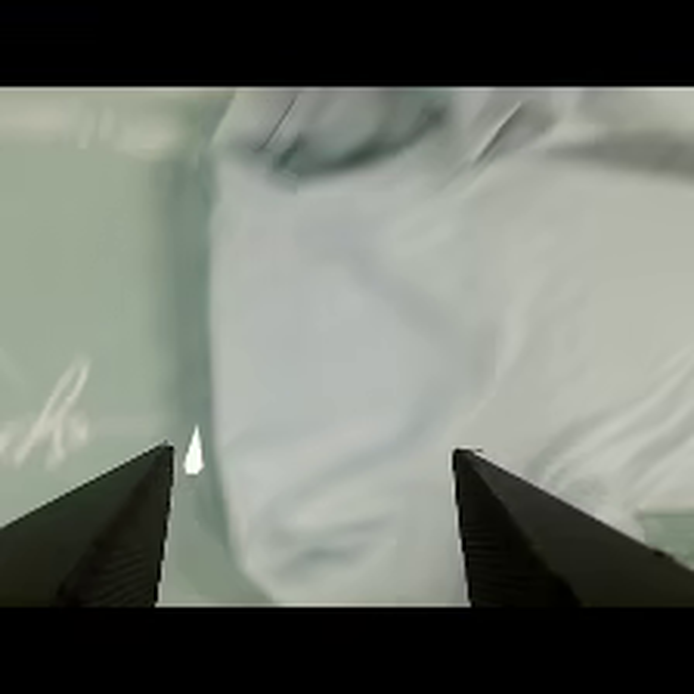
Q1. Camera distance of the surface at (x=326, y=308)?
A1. 295 mm.

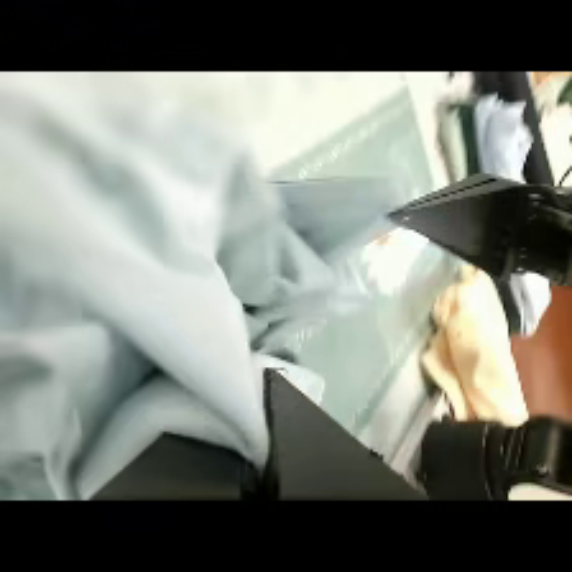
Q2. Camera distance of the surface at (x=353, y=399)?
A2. 619 mm.

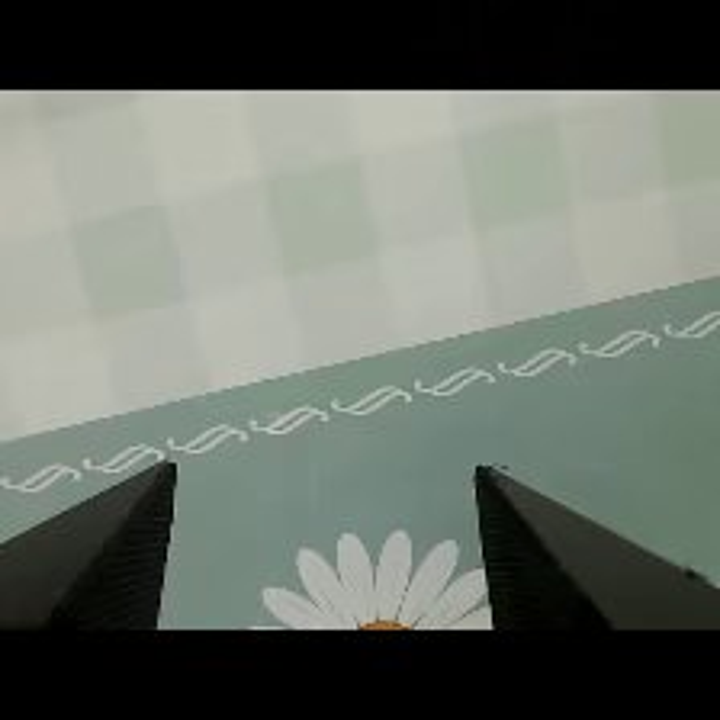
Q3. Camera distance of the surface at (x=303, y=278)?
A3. 306 mm.

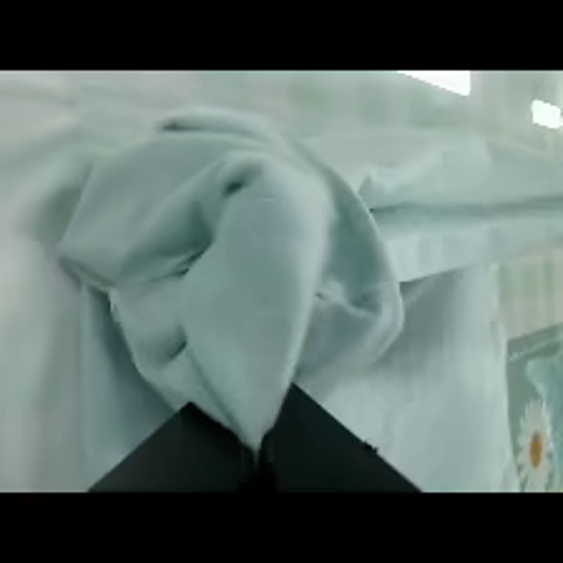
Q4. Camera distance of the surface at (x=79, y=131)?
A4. 262 mm.

